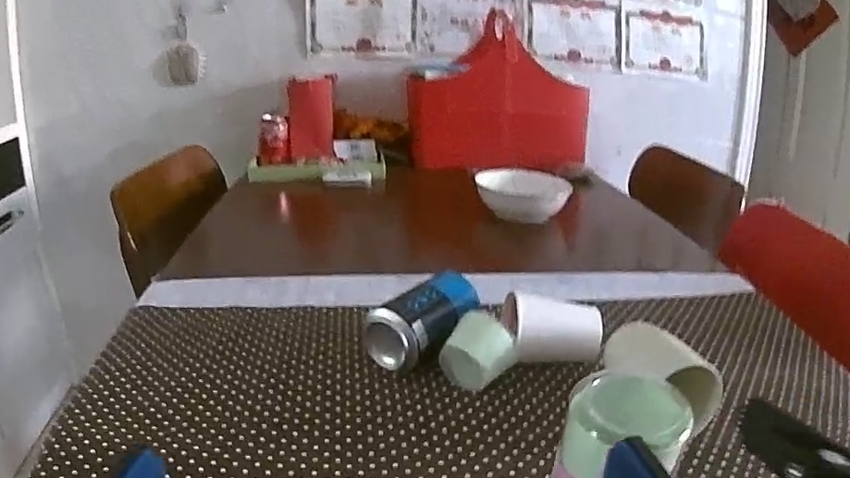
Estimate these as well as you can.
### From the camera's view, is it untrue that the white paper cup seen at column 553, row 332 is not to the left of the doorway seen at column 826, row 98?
yes

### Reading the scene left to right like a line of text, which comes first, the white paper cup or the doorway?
the white paper cup

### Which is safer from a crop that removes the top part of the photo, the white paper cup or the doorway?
the white paper cup

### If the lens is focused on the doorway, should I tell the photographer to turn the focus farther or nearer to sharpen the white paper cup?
nearer

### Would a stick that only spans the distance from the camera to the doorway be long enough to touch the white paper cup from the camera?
yes

